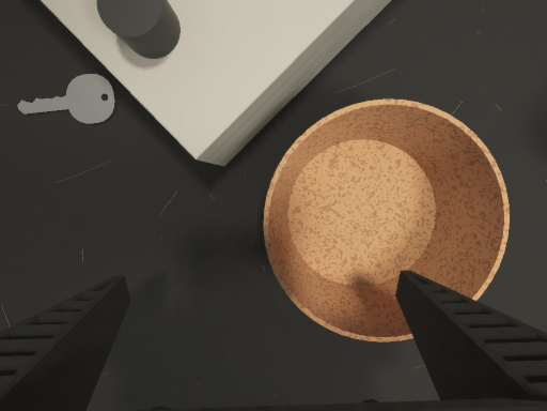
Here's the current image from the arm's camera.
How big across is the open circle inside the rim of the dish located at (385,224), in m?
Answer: about 0.10 metres
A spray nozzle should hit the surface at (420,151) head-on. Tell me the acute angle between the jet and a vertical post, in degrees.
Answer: about 75 deg
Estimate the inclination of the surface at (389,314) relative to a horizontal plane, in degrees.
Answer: about 77 deg
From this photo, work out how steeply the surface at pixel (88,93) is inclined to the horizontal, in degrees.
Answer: about 0 deg
